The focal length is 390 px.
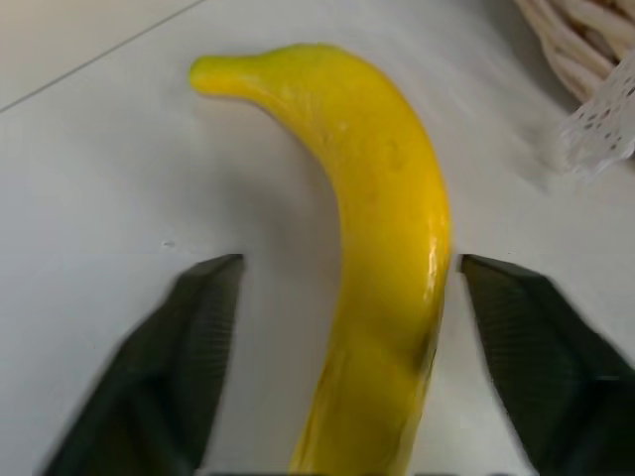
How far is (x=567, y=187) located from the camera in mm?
129

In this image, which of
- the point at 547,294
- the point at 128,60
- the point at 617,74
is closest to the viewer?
the point at 547,294

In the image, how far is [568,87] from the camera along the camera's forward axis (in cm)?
13.6

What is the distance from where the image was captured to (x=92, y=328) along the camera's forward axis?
11.1cm

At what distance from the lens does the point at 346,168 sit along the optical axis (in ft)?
0.328

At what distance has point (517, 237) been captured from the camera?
4.82 inches

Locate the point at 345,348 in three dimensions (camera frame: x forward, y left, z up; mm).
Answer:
(85, -6, -24)

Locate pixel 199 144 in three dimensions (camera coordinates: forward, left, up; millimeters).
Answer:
(134, 40, 33)

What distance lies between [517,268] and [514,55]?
104mm

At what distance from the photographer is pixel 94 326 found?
111 mm

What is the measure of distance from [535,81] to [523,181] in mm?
43

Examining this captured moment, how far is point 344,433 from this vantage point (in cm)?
8.2

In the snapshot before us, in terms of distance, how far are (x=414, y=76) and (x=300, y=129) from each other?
5.9 cm

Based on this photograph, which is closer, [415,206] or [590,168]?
[415,206]

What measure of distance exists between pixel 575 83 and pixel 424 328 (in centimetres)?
10.3

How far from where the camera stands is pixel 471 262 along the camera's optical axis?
99 millimetres

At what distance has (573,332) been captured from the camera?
0.212ft

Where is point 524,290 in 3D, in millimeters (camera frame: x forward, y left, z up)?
(75, -40, -10)

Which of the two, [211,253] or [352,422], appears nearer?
[352,422]

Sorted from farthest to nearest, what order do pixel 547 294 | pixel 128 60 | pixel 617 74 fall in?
pixel 128 60 → pixel 617 74 → pixel 547 294

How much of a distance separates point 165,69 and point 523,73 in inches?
5.32

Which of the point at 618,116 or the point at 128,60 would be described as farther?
the point at 128,60

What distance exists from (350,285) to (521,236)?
6.6 centimetres
